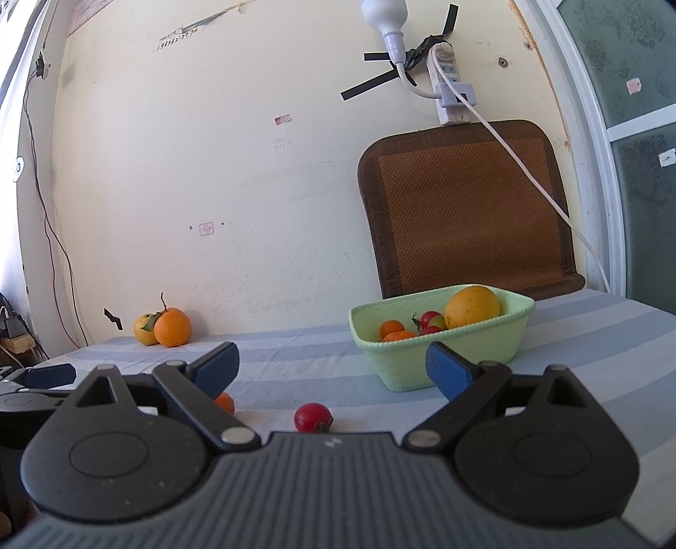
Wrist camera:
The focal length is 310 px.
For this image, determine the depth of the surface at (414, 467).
Approx. 47 mm.

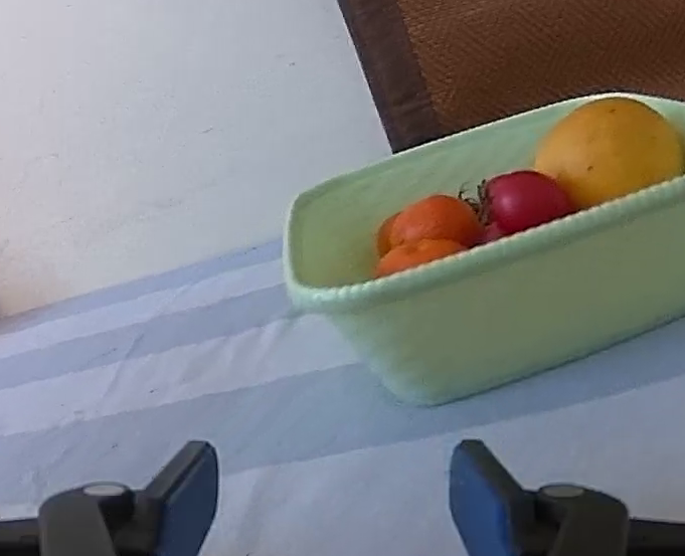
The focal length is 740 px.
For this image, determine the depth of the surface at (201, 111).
Approx. 532 mm.

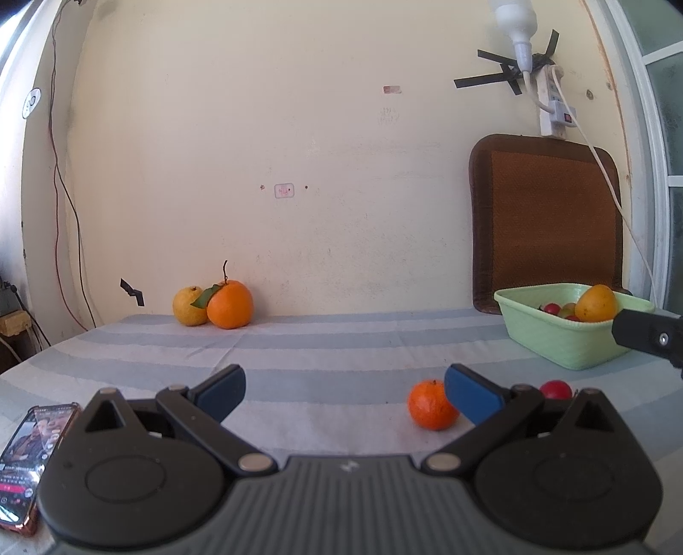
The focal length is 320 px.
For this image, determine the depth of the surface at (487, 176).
Approx. 476 mm.

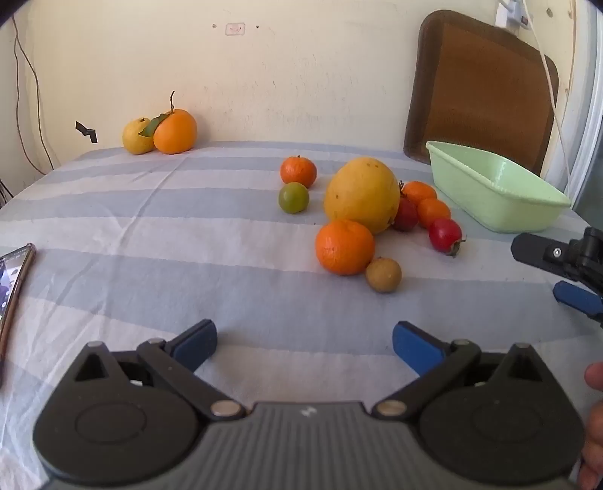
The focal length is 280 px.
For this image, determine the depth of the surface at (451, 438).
Approx. 45 mm.

